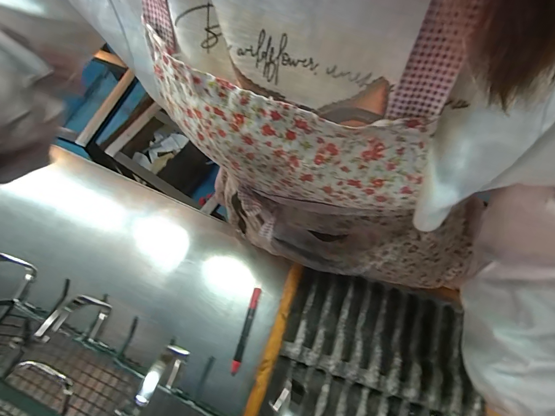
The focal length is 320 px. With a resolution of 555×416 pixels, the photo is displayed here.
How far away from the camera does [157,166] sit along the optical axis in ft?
3.969

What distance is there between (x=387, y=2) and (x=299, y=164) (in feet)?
0.319

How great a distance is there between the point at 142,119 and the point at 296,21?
76.5cm

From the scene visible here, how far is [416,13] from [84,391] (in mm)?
445

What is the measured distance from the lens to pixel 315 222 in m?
0.368

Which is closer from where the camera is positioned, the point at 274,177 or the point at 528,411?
the point at 274,177

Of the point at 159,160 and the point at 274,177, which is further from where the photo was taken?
the point at 159,160

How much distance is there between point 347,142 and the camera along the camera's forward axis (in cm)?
19.4

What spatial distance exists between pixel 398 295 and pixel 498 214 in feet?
1.116

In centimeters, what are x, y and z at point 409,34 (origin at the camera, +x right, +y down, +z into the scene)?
(6.5, -8.6, 16.0)

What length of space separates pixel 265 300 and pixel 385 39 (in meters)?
0.571

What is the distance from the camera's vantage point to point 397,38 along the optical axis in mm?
165

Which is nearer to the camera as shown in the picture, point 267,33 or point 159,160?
point 267,33

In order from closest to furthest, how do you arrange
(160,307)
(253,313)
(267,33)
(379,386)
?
(267,33) → (379,386) → (253,313) → (160,307)

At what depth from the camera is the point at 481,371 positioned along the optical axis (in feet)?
1.033

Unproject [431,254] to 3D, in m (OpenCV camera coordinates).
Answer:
(0.211, 0.064, 0.445)

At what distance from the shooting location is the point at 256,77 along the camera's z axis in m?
0.192

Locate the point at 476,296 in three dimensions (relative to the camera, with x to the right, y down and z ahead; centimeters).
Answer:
(20.9, 9.3, 34.1)

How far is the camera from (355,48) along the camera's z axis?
0.579 ft

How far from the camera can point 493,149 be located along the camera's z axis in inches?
7.42

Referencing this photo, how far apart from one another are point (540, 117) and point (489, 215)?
7.13 inches

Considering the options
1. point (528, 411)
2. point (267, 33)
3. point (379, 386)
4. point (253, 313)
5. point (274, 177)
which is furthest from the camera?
point (253, 313)

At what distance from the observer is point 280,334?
553 mm
